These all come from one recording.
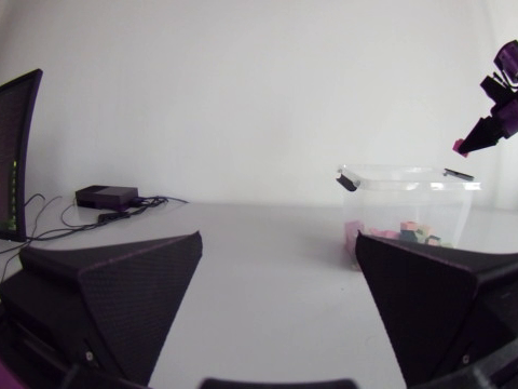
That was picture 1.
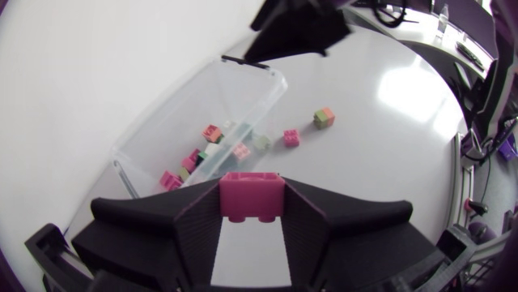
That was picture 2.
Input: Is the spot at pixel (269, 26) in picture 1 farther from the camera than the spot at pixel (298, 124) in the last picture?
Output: yes
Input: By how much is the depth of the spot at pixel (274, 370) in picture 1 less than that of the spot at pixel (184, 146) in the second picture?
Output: 15.6 cm
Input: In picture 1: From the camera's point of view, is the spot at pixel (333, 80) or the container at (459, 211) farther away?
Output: the spot at pixel (333, 80)
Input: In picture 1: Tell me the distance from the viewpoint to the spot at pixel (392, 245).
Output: approx. 7.3 cm
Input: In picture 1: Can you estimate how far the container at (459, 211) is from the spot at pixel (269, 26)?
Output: approx. 75.4 cm
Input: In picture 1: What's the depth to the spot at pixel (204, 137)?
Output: approx. 78.7 cm
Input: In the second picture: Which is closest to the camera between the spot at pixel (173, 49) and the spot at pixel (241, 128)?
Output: the spot at pixel (241, 128)
